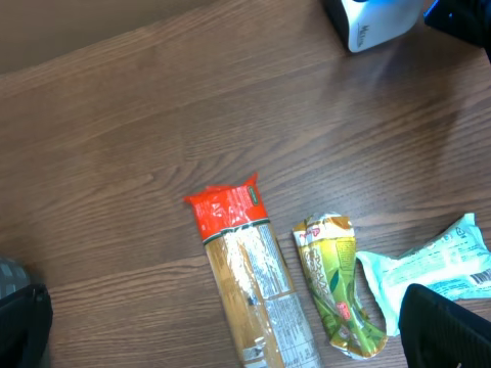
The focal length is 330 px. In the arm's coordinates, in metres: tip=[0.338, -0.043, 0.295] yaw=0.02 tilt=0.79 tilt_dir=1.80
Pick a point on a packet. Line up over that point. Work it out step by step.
Packet: pixel (454, 266)
Where the gripper would land: (273, 295)
Gap right in the picture ≈ 0.178 m
Gap up in the picture ≈ 0.027 m
Picture right, in the arm's axes = (cos(yaw), sin(yaw)) = (cos(0.02), sin(0.02)) = (1.000, 0.020)
Picture up, in the arm's axes = (-sin(yaw), cos(yaw)) = (-0.020, 1.000)
Move = gap right * picture right + gap up * picture up = 0.178 * (1.000, 0.020) + 0.027 * (-0.020, 1.000) = (0.177, 0.031) m
Target = tip + move = (0.338, -0.043) + (0.177, 0.031) = (0.515, -0.012) m
Length of the move = sqrt(0.177^2 + 0.031^2) = 0.180 m
Lined up already (within 0.02 m)? 0.180 >= 0.02, so no
